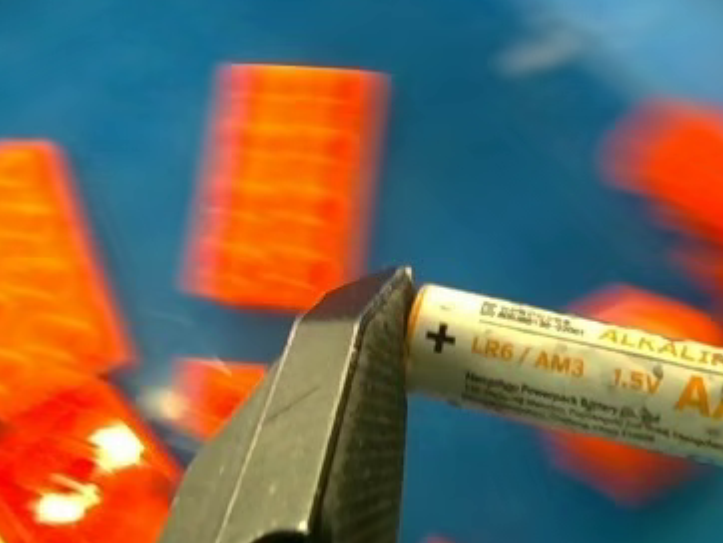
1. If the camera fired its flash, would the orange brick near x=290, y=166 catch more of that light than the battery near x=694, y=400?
No
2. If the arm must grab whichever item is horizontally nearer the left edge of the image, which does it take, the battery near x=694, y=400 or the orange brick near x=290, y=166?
The orange brick
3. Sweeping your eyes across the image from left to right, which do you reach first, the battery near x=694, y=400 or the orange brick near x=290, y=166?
The orange brick
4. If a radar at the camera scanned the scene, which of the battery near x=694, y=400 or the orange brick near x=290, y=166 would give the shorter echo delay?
The battery
